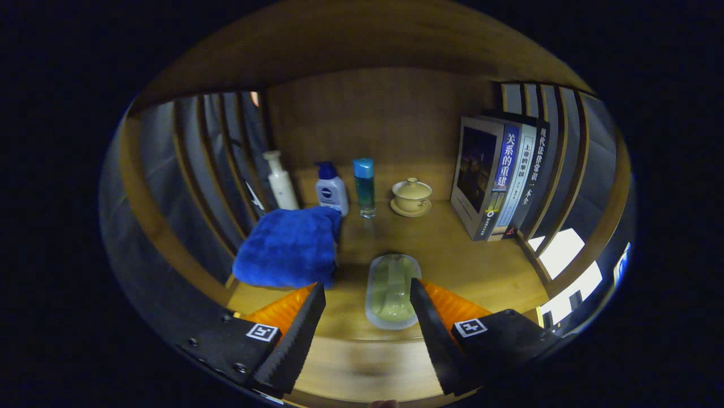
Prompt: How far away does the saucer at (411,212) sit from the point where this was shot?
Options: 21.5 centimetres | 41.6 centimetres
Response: 41.6 centimetres

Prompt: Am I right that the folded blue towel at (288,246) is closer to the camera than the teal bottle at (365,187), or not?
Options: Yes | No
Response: Yes

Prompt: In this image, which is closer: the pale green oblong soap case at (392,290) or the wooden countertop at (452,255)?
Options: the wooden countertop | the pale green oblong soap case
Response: the pale green oblong soap case

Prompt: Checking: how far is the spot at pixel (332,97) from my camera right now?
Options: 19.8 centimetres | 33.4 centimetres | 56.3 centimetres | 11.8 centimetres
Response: 33.4 centimetres

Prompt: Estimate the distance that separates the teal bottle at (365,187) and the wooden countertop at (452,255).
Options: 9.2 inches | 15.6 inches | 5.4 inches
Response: 9.2 inches

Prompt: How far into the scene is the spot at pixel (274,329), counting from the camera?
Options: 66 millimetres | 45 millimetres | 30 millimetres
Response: 66 millimetres

